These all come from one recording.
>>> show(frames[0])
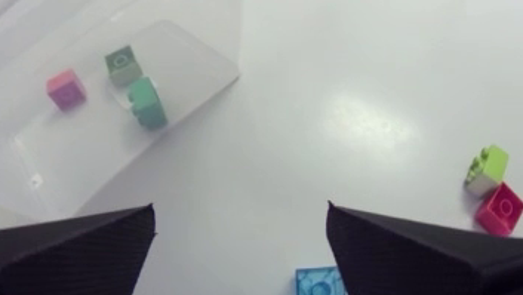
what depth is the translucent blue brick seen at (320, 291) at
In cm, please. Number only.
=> 20.0
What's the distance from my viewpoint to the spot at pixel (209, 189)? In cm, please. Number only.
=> 25.9
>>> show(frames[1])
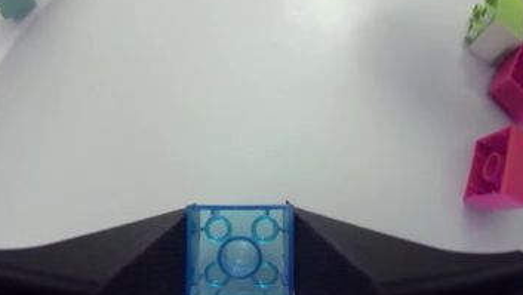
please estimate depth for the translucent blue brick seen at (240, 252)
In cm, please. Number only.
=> 9.9
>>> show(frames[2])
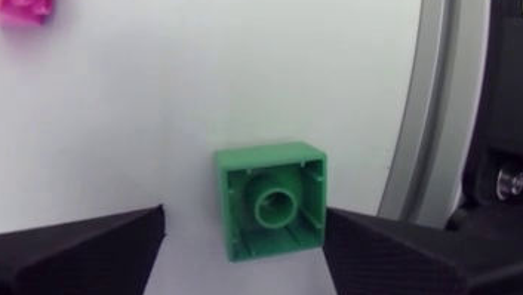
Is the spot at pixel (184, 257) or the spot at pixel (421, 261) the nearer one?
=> spot at pixel (421, 261)
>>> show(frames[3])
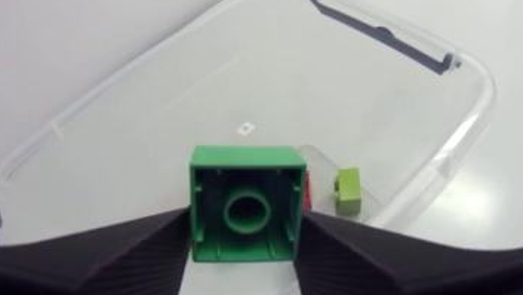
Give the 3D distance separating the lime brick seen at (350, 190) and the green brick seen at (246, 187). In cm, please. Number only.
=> 20.0
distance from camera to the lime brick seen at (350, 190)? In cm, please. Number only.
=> 28.1
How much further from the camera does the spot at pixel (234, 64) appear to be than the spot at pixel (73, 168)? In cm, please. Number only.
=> 4.0
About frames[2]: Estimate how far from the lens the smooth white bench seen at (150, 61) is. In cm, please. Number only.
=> 10.2
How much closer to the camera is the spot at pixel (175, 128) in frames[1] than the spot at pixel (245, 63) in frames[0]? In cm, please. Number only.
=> 16.9
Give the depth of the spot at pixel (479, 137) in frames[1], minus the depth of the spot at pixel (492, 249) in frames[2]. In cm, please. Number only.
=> 9.4
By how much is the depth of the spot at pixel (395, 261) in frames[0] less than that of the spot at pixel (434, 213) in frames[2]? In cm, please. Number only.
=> 3.7
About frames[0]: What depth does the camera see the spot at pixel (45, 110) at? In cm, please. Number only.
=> 16.3
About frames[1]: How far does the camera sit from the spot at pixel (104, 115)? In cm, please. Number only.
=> 15.3
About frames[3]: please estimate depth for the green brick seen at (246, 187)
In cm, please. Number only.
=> 10.0
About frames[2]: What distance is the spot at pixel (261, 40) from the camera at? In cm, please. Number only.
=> 11.0
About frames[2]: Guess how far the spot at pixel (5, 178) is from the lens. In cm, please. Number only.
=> 9.6
